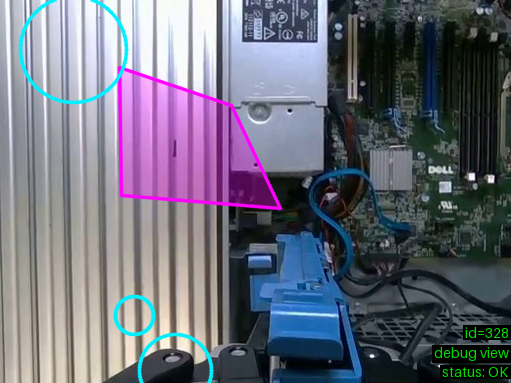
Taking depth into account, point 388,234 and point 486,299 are 13.4 cm apart.
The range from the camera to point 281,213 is 34.3 cm.
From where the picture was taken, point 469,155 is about 39.7 cm away.
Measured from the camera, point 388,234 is 40.2 cm away.
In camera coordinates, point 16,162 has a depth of 43.0 cm.
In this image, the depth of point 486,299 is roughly 40.8 cm.
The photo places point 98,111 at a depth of 43.2 cm.
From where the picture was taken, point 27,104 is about 43.1 cm away.
